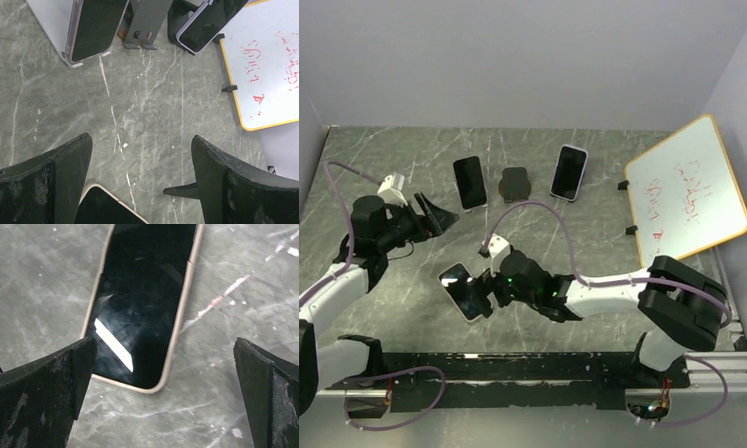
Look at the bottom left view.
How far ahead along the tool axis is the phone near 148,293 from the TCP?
Approximately 50 mm
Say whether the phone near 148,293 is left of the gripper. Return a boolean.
True
